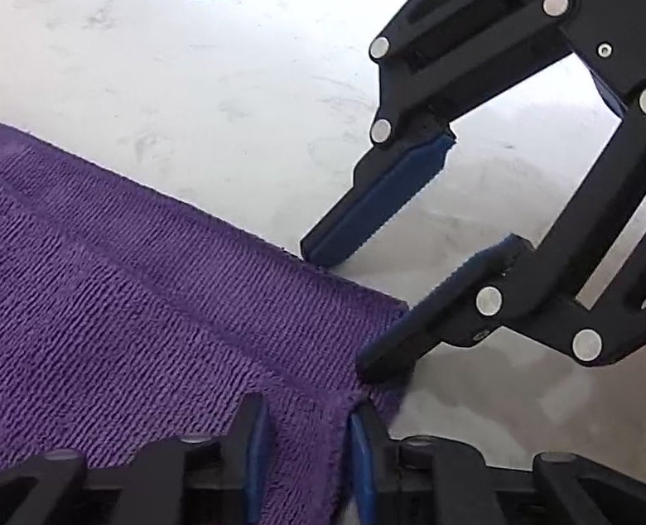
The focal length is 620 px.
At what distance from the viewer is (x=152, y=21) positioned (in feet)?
0.896

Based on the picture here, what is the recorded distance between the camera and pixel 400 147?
0.568 ft

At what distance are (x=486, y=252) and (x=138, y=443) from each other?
0.337ft

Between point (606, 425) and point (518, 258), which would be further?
point (606, 425)

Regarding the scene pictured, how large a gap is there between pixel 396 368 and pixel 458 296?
3.1 centimetres

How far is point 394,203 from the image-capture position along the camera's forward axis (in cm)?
18.3

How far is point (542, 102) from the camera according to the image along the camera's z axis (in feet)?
0.899

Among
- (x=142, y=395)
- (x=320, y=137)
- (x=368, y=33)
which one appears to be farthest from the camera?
(x=368, y=33)

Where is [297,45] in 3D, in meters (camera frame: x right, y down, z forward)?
(-0.011, -0.100, 0.272)

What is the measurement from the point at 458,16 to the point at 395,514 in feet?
0.443

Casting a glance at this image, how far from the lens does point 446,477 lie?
93 mm

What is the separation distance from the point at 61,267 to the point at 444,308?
0.117 m

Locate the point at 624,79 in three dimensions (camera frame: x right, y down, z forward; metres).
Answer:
(0.072, -0.044, 0.130)

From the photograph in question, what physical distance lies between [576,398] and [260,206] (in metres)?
0.125

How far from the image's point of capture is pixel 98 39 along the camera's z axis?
0.260 meters

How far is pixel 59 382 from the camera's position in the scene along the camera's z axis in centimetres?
16.1

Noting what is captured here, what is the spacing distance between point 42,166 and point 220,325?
0.093 metres

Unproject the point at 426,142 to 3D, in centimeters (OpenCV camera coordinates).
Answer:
(2.9, -3.4, 17.0)

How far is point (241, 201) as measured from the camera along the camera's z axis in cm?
21.2

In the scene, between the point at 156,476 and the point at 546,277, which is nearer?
the point at 156,476

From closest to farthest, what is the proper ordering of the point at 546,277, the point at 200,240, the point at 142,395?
the point at 546,277 < the point at 142,395 < the point at 200,240

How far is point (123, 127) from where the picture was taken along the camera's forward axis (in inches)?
8.94
